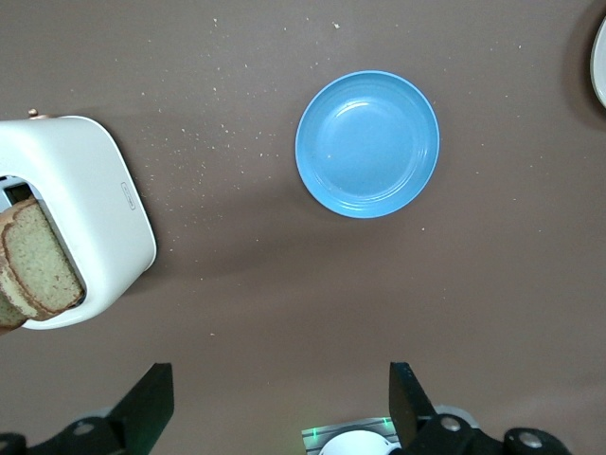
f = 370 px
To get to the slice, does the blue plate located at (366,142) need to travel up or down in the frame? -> down
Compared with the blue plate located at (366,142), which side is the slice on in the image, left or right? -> left
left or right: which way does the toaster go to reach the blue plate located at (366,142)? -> right
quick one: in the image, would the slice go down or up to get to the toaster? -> up
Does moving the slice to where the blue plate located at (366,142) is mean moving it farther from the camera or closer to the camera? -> farther
